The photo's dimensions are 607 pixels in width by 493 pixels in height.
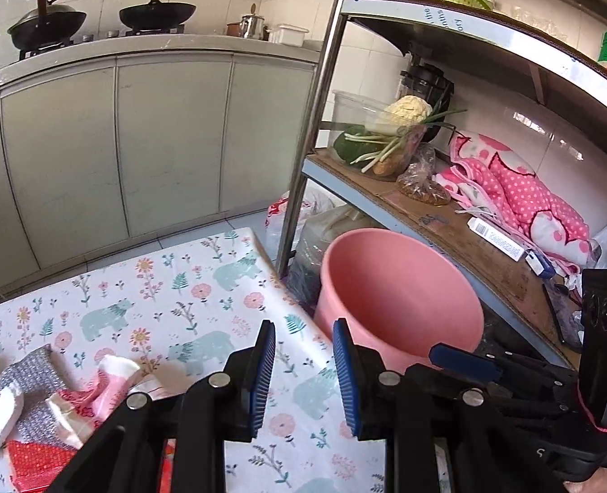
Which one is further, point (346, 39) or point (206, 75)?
point (346, 39)

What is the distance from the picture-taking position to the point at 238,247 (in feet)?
1.151

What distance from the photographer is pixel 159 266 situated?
0.961ft

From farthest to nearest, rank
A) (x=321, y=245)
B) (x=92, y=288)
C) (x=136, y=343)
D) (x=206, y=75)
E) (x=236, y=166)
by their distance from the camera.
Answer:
(x=236, y=166) → (x=206, y=75) → (x=321, y=245) → (x=92, y=288) → (x=136, y=343)

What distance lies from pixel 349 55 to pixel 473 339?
1021 mm

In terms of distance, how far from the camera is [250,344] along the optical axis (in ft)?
0.837

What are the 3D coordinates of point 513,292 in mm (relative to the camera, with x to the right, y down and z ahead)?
(334, 69, 346)

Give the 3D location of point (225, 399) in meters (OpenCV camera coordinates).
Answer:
(-0.023, 0.045, 0.071)

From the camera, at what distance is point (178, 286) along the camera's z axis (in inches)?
11.30

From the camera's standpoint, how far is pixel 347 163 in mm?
564

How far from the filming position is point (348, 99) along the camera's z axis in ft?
1.593

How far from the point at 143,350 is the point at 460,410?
25.8 cm

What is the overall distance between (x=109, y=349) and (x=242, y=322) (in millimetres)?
142

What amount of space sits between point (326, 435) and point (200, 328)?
0.514 feet

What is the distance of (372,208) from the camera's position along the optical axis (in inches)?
20.46

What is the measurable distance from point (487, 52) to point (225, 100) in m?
0.817

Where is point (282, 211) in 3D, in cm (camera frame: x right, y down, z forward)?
(-7.7, -12.8, 101.2)

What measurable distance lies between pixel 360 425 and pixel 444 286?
37.4 centimetres

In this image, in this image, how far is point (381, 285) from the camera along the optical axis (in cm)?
44.3

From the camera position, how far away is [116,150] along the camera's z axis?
692mm

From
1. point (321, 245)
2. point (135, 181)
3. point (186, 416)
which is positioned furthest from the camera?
point (135, 181)

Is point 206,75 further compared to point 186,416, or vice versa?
point 206,75

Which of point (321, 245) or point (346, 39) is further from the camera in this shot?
point (346, 39)
